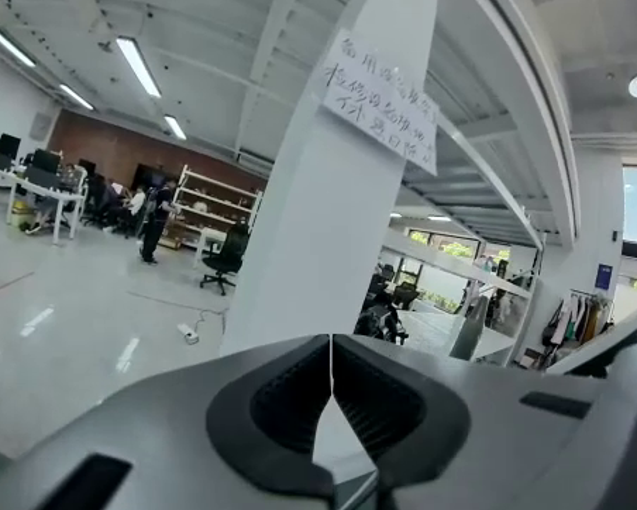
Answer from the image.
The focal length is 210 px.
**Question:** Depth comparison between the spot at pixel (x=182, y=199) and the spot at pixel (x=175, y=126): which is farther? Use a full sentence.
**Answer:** Of the spot at pixel (x=182, y=199) and the spot at pixel (x=175, y=126), the one sitting further away is the spot at pixel (x=182, y=199).

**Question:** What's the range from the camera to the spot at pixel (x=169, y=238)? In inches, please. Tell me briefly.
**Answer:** The depth of the spot at pixel (x=169, y=238) is 176 inches.

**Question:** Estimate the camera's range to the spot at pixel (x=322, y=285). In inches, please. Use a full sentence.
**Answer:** The distance between the lens and the spot at pixel (x=322, y=285) is 14 inches.

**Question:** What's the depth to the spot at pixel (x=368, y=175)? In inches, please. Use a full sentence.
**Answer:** From where the picture was taken, the spot at pixel (x=368, y=175) is about 14 inches away.

